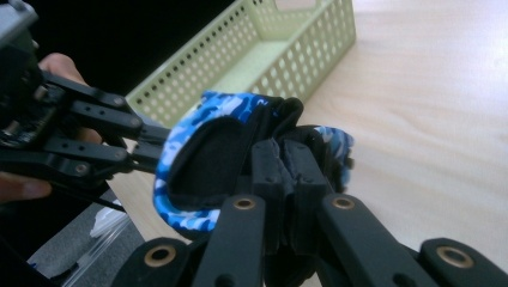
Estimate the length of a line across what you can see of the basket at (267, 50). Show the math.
Physical size ≈ 29.5 cm
Edges: (151, 74), (355, 34)
Size in pixels = √((355 − 151)² + (74 − 34)²) = 208 px
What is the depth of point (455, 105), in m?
0.230
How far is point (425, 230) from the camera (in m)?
0.180
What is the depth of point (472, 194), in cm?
18.1
